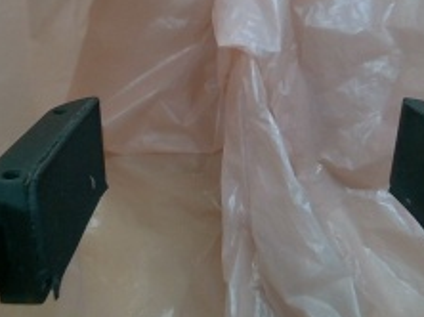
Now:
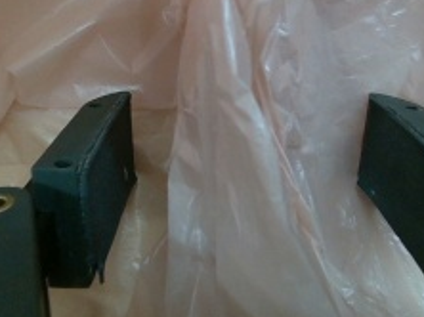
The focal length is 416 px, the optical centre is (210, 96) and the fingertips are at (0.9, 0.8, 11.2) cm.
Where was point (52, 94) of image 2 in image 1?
[126, 143]
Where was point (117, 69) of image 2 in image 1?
[173, 124]
